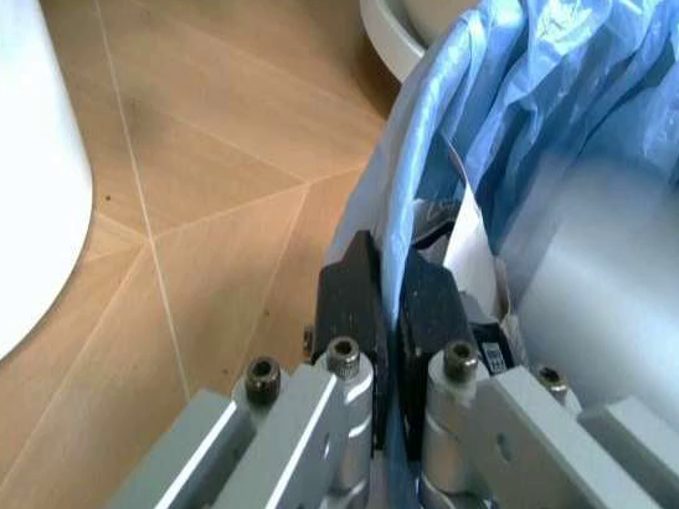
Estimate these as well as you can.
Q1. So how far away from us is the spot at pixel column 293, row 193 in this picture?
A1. 52.5 cm

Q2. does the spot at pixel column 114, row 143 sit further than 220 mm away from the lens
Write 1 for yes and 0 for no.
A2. 1

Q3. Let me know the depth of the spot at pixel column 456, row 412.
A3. 8.4 cm

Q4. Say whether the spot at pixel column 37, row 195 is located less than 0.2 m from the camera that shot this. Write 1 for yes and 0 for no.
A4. 0

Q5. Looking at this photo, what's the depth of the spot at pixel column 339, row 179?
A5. 54.4 cm

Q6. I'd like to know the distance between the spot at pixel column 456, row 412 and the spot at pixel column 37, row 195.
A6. 38.6 cm

